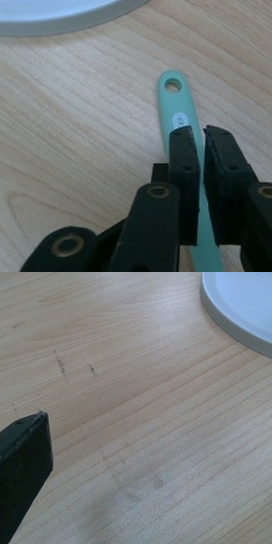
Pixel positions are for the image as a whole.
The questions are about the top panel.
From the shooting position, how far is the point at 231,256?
9.6 cm

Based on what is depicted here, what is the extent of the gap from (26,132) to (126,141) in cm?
4.6

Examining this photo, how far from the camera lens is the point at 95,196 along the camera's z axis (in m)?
0.13

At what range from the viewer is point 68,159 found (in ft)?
0.43

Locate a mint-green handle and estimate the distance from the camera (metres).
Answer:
[180, 110], 0.125 metres

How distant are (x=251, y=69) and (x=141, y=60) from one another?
57mm

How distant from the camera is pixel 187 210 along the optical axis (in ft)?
0.25

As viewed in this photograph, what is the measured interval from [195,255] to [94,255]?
49mm

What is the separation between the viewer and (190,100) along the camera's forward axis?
128 millimetres

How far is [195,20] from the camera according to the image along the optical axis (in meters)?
0.14

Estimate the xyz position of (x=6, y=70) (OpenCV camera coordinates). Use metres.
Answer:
(-0.062, -0.032, 0.140)

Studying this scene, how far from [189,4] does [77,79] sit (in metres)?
0.07

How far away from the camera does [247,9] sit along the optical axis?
0.14 metres

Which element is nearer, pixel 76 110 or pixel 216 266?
pixel 216 266

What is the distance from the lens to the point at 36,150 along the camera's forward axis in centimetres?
13.2

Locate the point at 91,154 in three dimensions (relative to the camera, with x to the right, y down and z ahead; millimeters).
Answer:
(-20, 8, 130)

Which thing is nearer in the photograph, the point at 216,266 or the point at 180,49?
the point at 216,266

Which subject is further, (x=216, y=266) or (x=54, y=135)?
(x=54, y=135)
